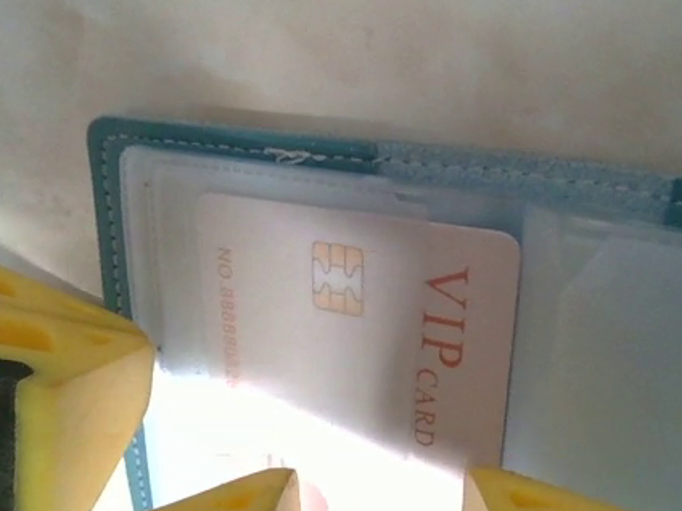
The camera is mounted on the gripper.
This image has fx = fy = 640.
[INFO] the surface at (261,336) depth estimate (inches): 4
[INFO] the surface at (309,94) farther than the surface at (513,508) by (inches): 1
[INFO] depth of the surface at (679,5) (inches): 3
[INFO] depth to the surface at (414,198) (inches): 4
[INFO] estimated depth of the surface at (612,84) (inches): 3
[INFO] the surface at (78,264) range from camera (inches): 5
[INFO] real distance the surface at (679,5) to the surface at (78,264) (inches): 5
